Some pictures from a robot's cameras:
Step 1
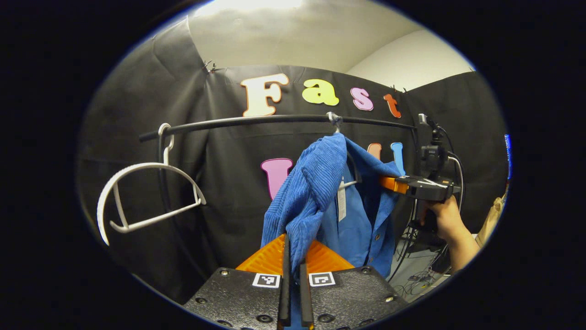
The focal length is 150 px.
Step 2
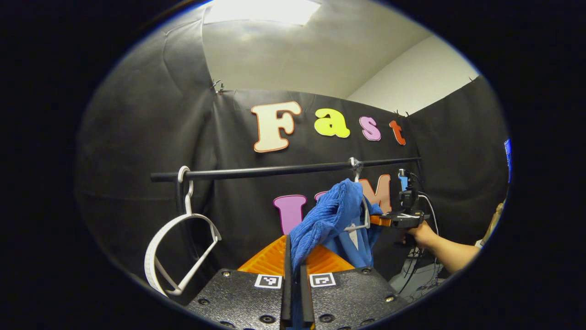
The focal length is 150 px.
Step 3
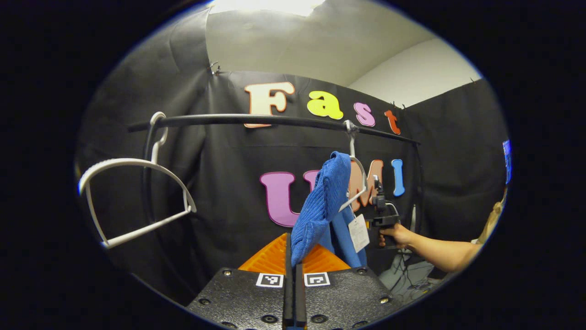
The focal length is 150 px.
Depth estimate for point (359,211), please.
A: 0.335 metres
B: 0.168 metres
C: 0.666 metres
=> C
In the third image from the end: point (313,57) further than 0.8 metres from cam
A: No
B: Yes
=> B
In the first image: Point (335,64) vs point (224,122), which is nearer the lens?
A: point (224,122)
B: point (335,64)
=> A
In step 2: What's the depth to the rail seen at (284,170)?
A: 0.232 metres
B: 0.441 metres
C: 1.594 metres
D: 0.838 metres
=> A
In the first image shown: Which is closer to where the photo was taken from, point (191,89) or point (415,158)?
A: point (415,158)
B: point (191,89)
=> B
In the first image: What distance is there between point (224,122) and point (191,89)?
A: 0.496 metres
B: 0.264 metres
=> A
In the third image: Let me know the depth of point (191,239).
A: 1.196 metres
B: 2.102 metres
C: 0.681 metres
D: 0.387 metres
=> D
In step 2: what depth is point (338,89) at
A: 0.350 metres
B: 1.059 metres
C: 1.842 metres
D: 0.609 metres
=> C
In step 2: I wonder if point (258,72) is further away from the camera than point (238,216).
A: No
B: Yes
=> B
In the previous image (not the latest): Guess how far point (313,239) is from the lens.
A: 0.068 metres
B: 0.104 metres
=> B
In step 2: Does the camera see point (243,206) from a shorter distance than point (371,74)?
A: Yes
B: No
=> A
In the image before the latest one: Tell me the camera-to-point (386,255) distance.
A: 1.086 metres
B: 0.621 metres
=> B
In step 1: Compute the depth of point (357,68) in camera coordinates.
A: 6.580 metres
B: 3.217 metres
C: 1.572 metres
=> C
